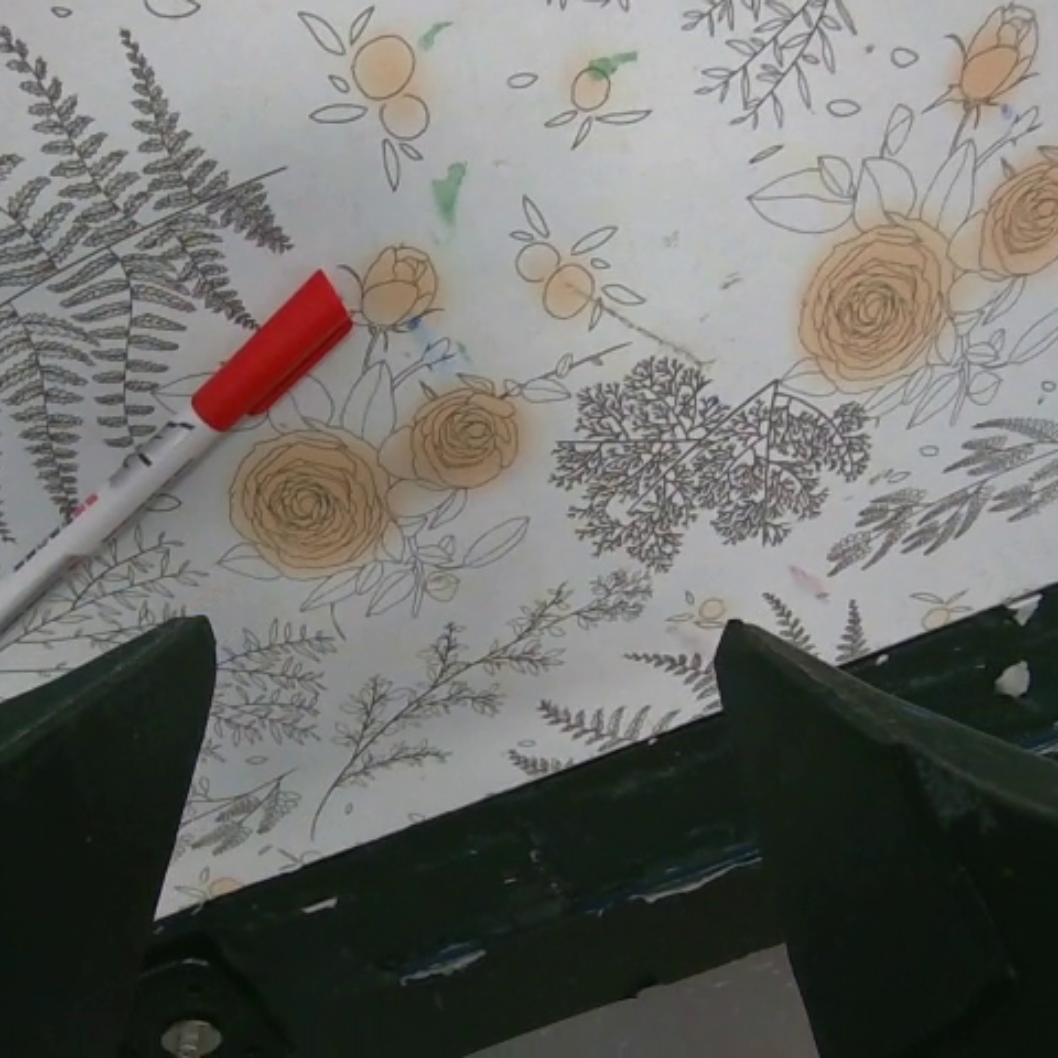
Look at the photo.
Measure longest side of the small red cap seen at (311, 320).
4 centimeters

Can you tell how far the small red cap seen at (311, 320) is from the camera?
19 centimeters

